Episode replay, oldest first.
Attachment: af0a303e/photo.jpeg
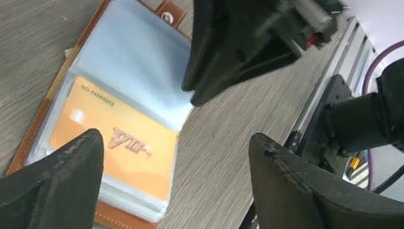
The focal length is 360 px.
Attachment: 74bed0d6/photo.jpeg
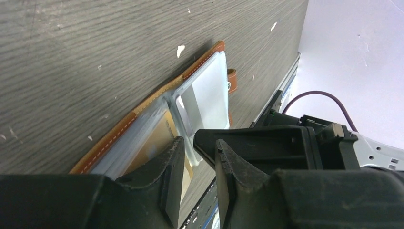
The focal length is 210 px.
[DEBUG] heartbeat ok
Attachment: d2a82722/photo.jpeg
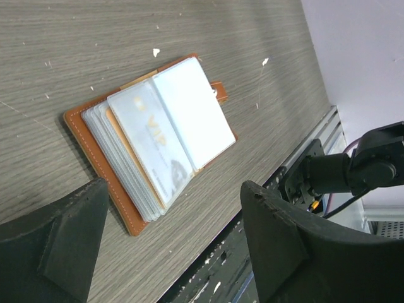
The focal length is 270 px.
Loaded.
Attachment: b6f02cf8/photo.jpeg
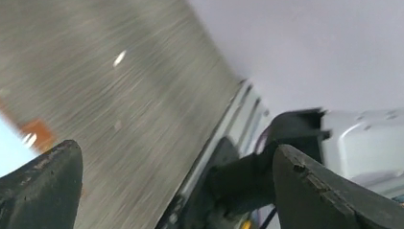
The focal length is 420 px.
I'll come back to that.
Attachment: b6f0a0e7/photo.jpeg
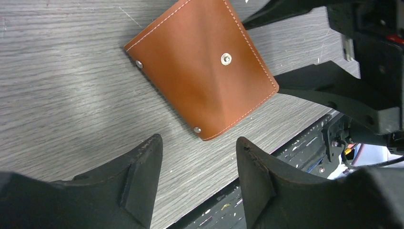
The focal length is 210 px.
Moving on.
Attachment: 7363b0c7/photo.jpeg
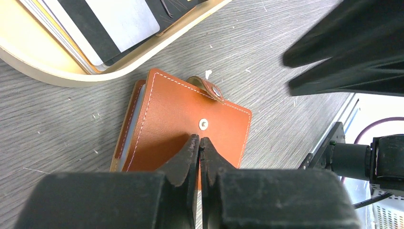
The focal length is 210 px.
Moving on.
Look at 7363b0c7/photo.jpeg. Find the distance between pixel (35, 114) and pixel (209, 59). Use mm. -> That's roughly 140 millimetres.
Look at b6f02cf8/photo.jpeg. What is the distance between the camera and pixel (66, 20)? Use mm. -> It's 407 millimetres away.
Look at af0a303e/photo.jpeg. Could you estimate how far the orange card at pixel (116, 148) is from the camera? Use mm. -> Roughly 220 millimetres from the viewpoint.
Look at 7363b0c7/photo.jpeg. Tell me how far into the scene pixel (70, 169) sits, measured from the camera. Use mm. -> About 120 millimetres.
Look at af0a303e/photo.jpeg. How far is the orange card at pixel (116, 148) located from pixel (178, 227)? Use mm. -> That's roughly 80 millimetres.
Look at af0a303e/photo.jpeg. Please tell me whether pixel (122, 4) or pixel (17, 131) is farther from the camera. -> pixel (122, 4)
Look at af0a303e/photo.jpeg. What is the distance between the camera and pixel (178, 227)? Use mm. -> Approximately 259 millimetres.
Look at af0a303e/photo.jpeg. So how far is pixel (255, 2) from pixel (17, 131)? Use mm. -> roughly 150 millimetres
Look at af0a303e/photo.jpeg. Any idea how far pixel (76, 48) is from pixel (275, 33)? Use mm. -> Straight line: 137 millimetres.
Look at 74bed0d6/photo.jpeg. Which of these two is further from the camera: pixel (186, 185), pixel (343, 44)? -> Pixel (343, 44), I'd say.
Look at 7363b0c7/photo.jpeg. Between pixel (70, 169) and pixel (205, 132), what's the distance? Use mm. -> approx 90 millimetres
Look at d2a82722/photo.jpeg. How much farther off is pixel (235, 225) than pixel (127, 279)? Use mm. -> Around 114 millimetres, I think.
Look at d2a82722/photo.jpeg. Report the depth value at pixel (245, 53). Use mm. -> Depth: 387 millimetres.
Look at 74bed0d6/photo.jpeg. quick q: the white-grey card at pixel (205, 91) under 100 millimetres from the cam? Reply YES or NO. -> NO
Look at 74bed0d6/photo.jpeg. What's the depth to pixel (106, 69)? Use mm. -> I'd estimate 103 millimetres.
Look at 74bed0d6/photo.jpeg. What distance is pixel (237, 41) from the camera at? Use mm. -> It's about 222 millimetres away.
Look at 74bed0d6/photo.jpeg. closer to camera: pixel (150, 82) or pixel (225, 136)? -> Pixel (150, 82), by the look of it.
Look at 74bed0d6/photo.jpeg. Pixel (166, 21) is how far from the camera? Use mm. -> Roughly 127 millimetres from the viewpoint.
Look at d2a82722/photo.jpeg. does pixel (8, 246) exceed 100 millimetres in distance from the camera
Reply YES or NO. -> NO
